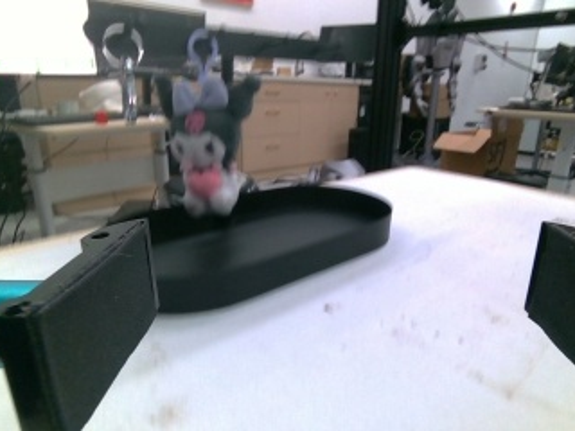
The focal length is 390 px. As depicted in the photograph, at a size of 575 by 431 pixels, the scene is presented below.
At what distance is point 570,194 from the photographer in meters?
1.845

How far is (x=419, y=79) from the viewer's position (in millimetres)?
3458

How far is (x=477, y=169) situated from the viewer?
7.337ft

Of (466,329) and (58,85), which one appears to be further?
(58,85)

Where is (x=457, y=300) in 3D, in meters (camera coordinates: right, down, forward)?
(0.127, 0.064, 0.285)

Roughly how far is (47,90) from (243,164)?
4.979 ft

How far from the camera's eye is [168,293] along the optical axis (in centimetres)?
25.7

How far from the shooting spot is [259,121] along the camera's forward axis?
3.066 m

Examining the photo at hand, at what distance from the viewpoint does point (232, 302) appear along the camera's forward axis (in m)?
0.274

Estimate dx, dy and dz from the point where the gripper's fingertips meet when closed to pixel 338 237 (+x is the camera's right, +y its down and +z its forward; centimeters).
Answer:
(2.9, 1.1, 21.3)

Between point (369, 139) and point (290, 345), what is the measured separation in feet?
4.741

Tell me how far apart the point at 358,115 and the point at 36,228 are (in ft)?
9.209

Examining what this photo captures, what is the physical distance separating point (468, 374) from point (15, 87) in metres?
1.783

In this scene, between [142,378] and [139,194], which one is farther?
[139,194]

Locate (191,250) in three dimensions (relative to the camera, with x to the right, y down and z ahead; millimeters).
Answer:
(-88, 32, 363)

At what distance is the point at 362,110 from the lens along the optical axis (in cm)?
373.6

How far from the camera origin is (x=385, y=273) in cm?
32.6

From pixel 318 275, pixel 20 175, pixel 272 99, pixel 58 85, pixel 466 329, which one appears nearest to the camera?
pixel 466 329

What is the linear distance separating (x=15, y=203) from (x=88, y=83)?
43.60 inches

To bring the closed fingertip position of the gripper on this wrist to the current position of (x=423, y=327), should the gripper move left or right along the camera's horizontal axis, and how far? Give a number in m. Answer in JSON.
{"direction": "right", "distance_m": 0.075}

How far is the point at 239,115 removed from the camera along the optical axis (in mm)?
345

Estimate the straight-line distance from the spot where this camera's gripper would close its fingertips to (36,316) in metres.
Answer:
0.076

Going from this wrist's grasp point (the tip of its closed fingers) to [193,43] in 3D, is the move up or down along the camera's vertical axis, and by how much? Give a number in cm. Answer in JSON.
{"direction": "up", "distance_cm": 15.2}

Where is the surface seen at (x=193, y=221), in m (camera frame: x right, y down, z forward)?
(-0.096, 0.006, 0.401)

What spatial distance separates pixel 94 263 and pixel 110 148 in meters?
2.544

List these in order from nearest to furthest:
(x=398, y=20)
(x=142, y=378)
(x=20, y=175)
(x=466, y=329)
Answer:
(x=142, y=378) → (x=466, y=329) → (x=398, y=20) → (x=20, y=175)
